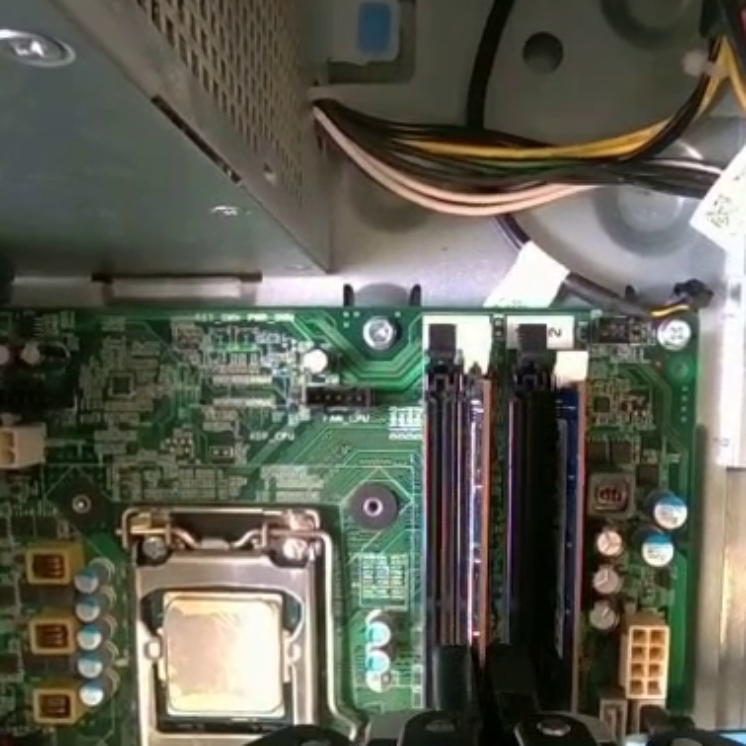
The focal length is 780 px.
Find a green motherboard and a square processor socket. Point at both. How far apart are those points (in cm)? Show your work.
Green motherboard: at (125, 541), depth ≈ 19.5 cm
Square processor socket: at (220, 636), depth ≈ 19.7 cm
Gap in the image plane ≈ 3.3 cm
Depth gap = 19.7 - 19.5 = 0.2 cm
Total distance = √(gap in the image plane² + depth gap²) = √(3.3² + 0.2²) = 3.3 cm
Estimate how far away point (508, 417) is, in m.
0.184
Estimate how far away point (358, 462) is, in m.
0.196
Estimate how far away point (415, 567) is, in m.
0.198
